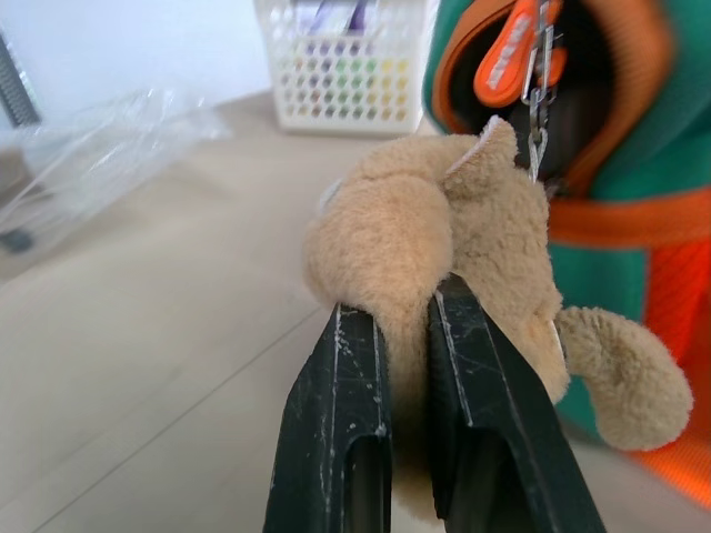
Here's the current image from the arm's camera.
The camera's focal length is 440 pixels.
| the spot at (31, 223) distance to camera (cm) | 28.1 |
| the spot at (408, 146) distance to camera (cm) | 10.0 |
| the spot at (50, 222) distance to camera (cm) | 29.1 |
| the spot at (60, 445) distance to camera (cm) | 17.9 |
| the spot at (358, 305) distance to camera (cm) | 7.4 |
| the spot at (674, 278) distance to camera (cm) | 12.0 |
